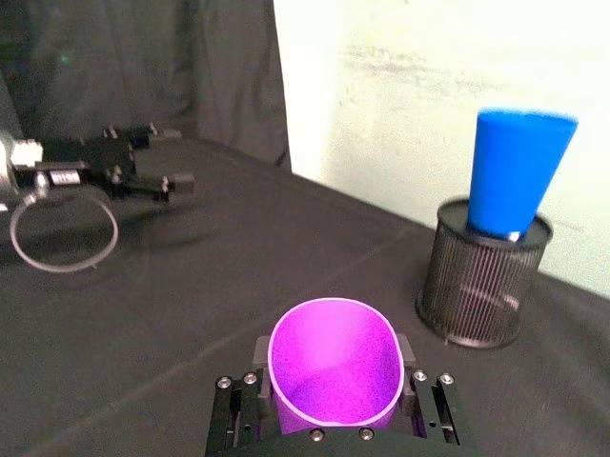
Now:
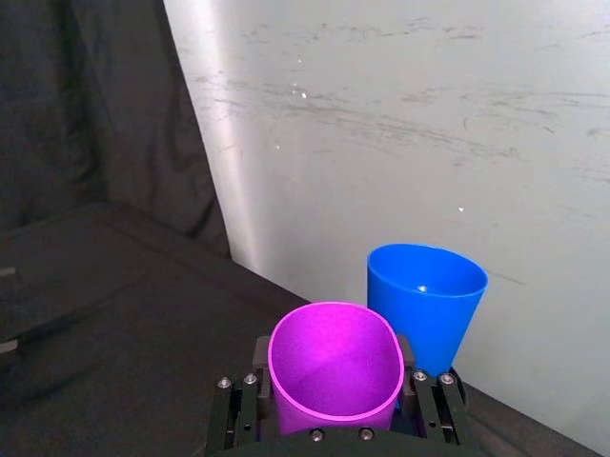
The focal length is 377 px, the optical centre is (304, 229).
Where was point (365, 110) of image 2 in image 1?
[444, 68]
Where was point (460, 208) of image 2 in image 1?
hidden
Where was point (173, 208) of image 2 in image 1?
[250, 154]
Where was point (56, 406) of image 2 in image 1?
[195, 247]
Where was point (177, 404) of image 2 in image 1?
[292, 256]
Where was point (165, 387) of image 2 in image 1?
[280, 246]
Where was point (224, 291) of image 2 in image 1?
[315, 199]
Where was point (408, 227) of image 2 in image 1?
hidden
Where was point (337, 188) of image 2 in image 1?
[406, 144]
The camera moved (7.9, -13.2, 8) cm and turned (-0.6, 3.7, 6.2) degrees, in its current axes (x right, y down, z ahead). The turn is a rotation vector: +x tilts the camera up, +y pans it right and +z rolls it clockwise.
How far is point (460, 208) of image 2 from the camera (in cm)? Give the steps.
In image 1: hidden, so can't triangulate
Depth by eye ≈ 56.8 cm
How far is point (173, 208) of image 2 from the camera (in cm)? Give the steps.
In image 1: (250, 154)
Lens distortion: small
With the camera's turn undone = (250, 154) rotated by (0.6, -3.7, -6.2) degrees = (217, 157)
Shift in y = 157 − 208 = -51 px
Pixels from centre = 157 − 229 = -72 px
Depth = (focal length × move down − pixels from centre × move ahead) / shift = (377 × (-13.2) − (-72) × 8) / (-51) = (-4976.4 − (-576)) / (-51) = -4400.4 / (-51) = 86.3 cm
